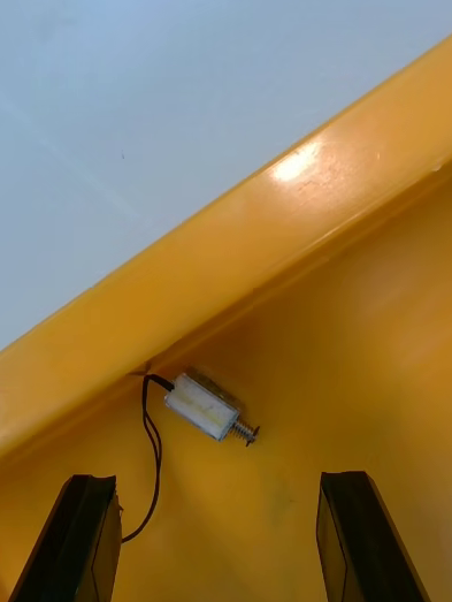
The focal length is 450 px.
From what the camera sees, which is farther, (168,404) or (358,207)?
(168,404)

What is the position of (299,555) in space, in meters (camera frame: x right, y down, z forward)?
(0.023, 0.078, 0.143)

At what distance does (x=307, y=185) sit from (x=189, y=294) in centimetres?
2.6

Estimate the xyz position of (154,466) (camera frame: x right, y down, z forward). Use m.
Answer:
(-0.023, 0.053, 0.148)

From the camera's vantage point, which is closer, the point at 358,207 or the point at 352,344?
the point at 358,207

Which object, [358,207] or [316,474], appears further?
[316,474]

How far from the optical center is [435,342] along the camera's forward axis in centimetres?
13.2

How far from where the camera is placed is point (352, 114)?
69 millimetres

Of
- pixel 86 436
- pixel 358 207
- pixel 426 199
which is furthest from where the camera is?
pixel 86 436

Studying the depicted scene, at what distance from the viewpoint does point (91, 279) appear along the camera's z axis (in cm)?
14.8

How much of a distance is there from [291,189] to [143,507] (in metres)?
0.121

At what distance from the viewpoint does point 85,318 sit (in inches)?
3.04

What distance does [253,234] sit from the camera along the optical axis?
0.072 meters

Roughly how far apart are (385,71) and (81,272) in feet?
0.371

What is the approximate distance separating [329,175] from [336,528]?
6.5 cm

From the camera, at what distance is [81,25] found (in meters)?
0.141

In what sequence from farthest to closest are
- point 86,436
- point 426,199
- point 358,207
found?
point 86,436 → point 426,199 → point 358,207

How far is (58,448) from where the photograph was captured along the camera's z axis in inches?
6.02

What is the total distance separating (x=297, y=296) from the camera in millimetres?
137

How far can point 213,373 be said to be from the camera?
0.143 meters

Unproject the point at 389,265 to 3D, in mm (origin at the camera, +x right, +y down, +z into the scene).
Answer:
(48, -11, 133)

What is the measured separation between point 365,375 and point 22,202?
0.123 meters

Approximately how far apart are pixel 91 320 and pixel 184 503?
9.4 cm
